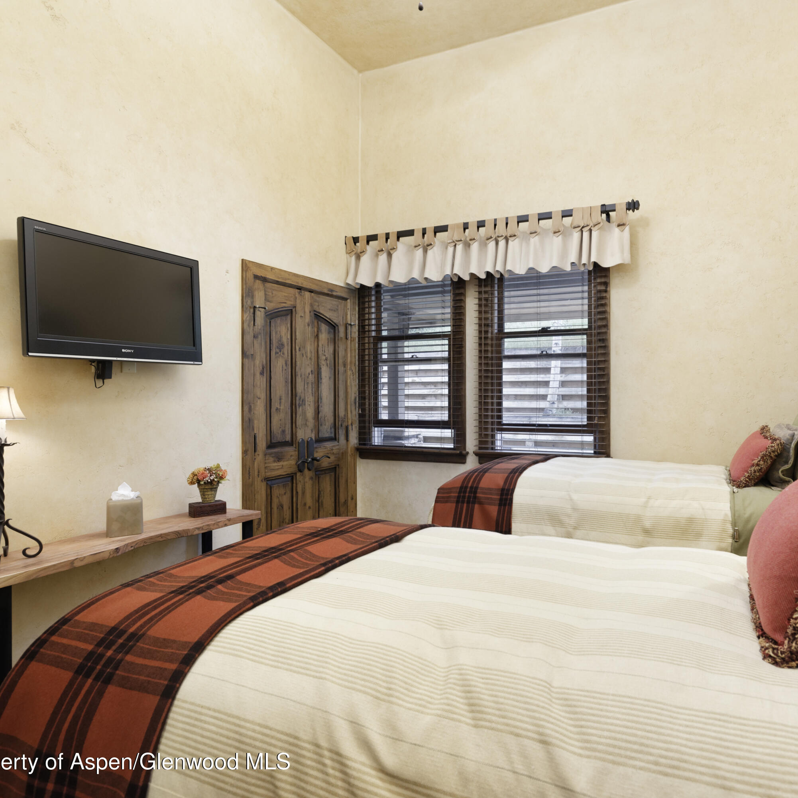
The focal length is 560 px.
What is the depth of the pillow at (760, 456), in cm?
265.0
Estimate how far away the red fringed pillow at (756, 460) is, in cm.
265.0
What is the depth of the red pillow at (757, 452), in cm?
265.0
